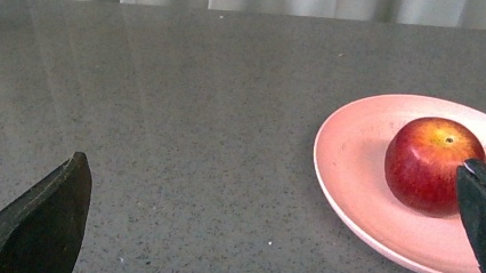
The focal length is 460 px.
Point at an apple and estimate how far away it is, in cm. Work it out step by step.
Position in the image: (432, 161)
Edge pixels: (407, 204), (454, 121)
Span in the image = √((454 − 407)² + (204 − 121)²) = 95 px
Physical span ≈ 8.0 cm
Depth = focal length × physical span / span in the image = 460 × 8.0 / 95 = 38.7 cm
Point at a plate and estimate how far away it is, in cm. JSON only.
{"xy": [354, 174], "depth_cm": 42.7}
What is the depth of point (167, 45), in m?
0.656
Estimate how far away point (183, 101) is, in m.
0.537
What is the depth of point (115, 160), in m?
0.449
